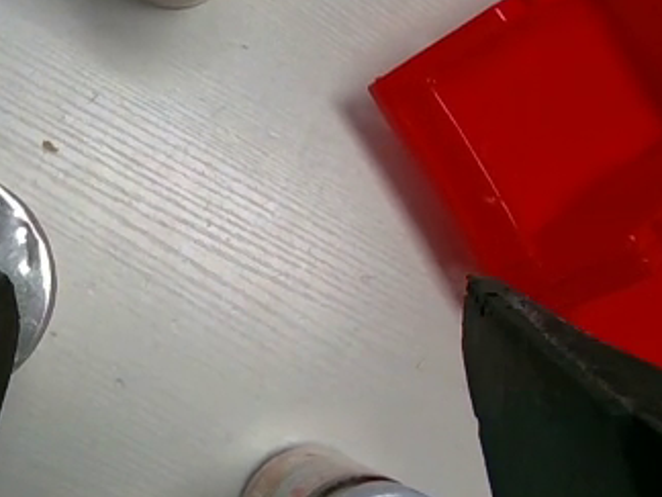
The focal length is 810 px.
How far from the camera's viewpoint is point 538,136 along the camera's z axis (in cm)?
42.6

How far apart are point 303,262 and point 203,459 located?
0.320ft

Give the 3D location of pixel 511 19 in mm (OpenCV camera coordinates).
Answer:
(74, -95, 333)

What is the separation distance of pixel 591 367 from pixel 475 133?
0.32 metres

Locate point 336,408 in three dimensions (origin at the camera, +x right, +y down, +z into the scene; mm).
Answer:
(2, 73, 374)

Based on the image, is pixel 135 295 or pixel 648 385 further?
pixel 135 295

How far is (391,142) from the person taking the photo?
1.295 ft

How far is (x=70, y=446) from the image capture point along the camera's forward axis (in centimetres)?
32.8

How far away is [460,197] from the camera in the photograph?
1.197 ft

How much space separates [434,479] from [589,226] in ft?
0.46

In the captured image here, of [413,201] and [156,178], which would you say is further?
[413,201]

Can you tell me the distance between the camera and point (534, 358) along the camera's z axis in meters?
0.11

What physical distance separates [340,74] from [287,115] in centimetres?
3.5

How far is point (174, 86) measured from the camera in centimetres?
35.5

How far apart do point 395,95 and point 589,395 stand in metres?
0.28

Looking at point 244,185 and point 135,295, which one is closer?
point 135,295

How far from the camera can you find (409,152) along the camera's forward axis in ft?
1.21

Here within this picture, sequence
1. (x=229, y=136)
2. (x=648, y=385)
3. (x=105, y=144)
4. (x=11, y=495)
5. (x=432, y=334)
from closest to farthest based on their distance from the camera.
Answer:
(x=648, y=385) < (x=11, y=495) < (x=105, y=144) < (x=229, y=136) < (x=432, y=334)

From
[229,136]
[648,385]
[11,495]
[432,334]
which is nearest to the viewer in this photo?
[648,385]

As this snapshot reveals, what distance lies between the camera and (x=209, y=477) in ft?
1.15

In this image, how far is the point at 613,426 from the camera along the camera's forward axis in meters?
0.09

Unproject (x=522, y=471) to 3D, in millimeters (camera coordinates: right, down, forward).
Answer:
(27, 31, 118)

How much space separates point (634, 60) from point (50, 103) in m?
0.31
